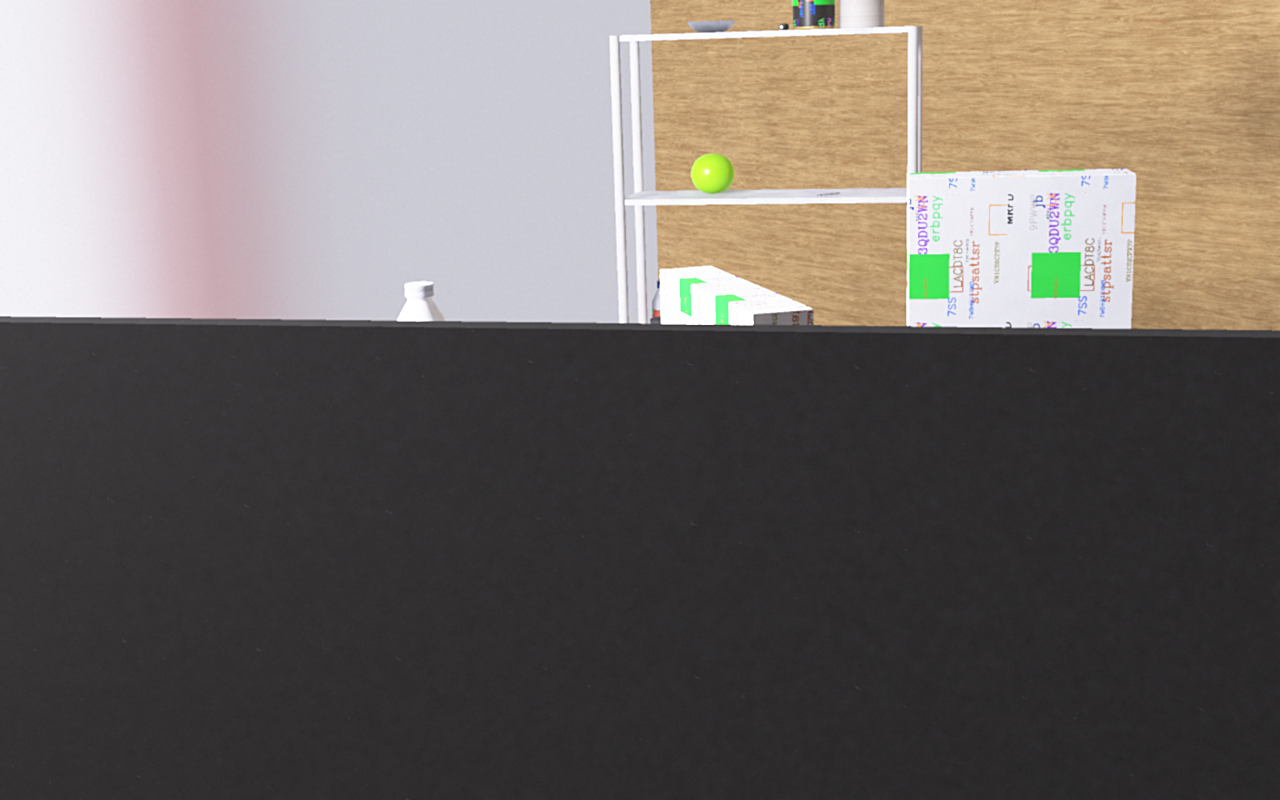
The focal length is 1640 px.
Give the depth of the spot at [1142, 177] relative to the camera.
about 4.75 m
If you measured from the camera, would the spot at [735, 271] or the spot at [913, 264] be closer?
the spot at [913, 264]
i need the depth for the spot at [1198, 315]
about 4.65 m
